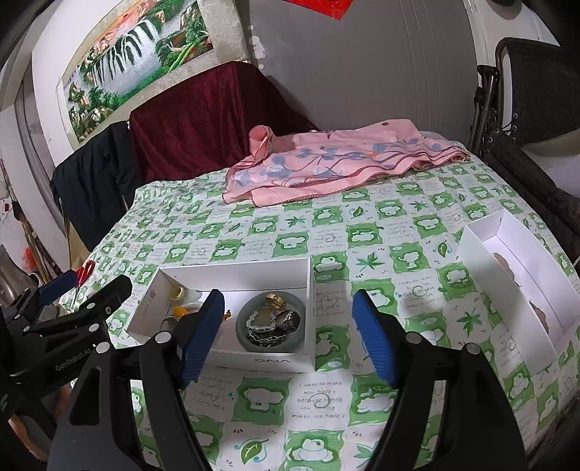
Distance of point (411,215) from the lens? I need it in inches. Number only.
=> 10.9
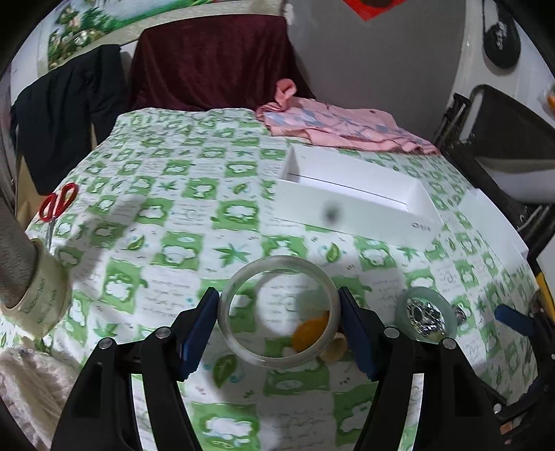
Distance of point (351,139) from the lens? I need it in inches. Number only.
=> 15.1
